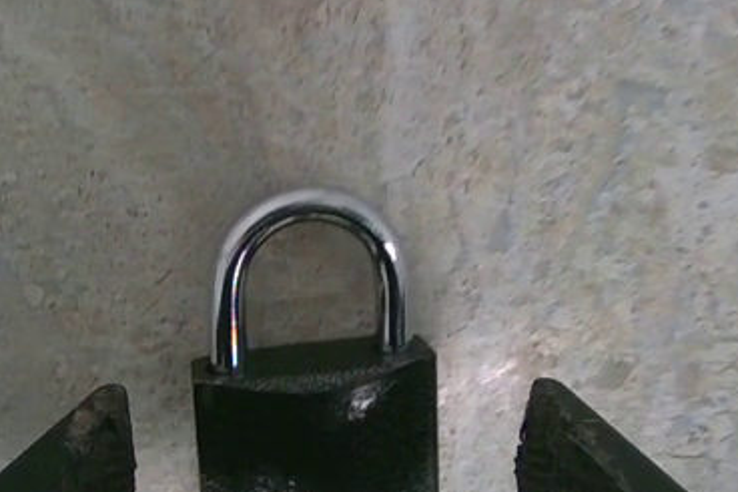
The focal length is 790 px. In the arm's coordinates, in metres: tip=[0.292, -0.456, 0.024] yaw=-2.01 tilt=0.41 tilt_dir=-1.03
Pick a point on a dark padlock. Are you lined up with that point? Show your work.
Dark padlock: at (315, 432)
Spot straight below the gripper: (322, 418)
Error right in the picture ≈ -0.001 m
Error up in the picture ≈ -0.002 m
Picture right, in the arm's axes = (cos(yaw), sin(yaw)) = (cos(-2.01), sin(-2.01)) = (-0.425, -0.905)
Picture up, in the arm's axes = (-sin(yaw), cos(yaw)) = (0.905, -0.425)
Move = error right × picture right + error up × picture up = -0.001 × (-0.425, -0.905) + (-0.002) × (0.905, -0.425) = (-0.001, 0.002) m
Target = tip + move = (0.292, -0.456) + (-0.001, 0.002) = (0.291, -0.454) m
Distance to move = √((-0.001)² + 0.002²) = 0.002 m
Lined up (within 0.02 m)? 0.002 < 0.02, so yes
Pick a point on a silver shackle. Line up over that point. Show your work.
Silver shackle: at (333, 207)
Spot straight below the gripper: (322, 418)
Error right in the picture ≈ 0.004 m
Error up in the picture ≈ 0.025 m
Picture right, in the arm's axes = (cos(yaw), sin(yaw)) = (cos(-2.01), sin(-2.01)) = (-0.425, -0.905)
Picture up, in the arm's axes = (-sin(yaw), cos(yaw)) = (0.905, -0.425)
Move = error right × picture right + error up × picture up = 0.004 × (-0.425, -0.905) + 0.025 × (0.905, -0.425) = (0.021, -0.014) m
Target = tip + move = (0.292, -0.456) + (0.021, -0.014) = (0.313, -0.470) m
Distance to move = √(0.021² + (-0.014)²) = 0.025 m
Lined up already (within 0.02 m)? 0.025 ≥ 0.02, so no
